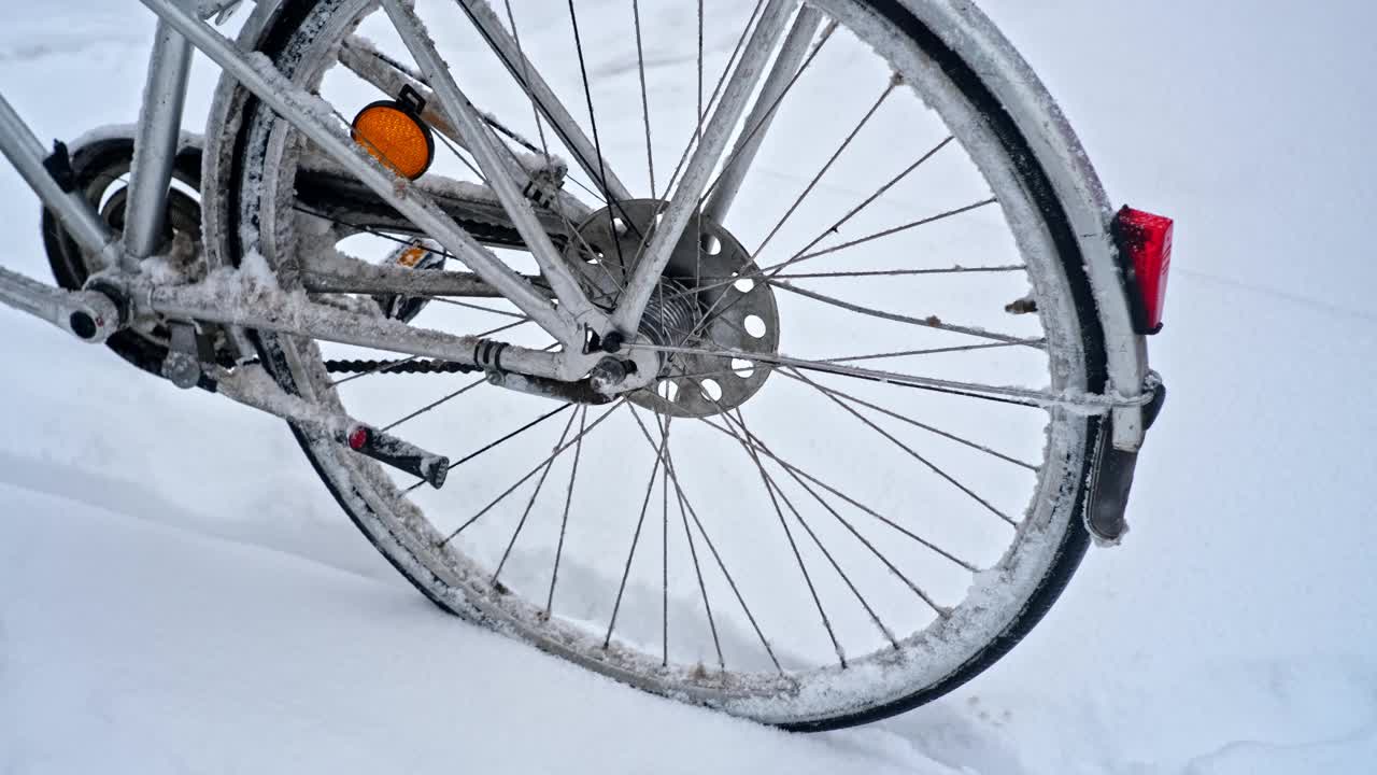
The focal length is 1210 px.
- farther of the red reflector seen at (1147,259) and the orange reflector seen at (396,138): orange reflector
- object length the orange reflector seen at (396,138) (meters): 0.062
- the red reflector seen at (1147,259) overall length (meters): 0.068
